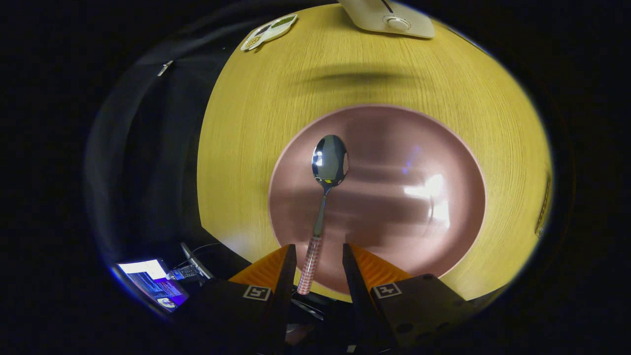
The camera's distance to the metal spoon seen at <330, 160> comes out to 5.9 inches.
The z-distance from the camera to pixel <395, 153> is 5.1 inches.
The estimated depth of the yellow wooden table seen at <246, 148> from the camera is 8.9 inches.
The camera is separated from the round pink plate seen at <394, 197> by 5.3 inches.
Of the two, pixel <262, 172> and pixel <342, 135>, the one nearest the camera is pixel <342, 135>.
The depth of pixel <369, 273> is 3.5 inches.
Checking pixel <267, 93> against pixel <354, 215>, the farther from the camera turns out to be pixel <267, 93>.
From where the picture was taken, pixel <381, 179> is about 5.5 inches away.
